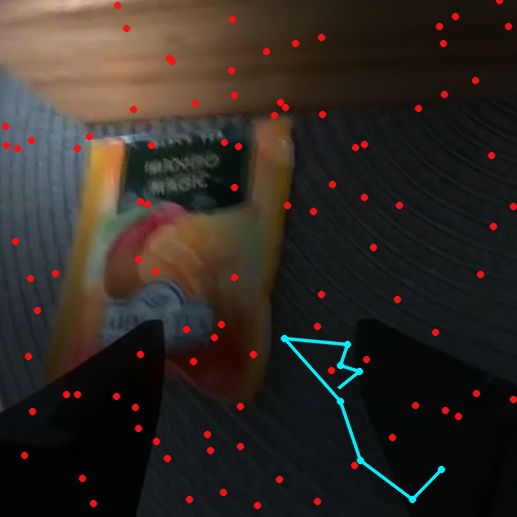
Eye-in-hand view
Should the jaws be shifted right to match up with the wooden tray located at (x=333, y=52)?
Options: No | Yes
Yes
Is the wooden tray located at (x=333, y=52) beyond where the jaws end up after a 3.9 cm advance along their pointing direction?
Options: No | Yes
No
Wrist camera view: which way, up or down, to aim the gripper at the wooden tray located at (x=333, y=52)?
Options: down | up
up
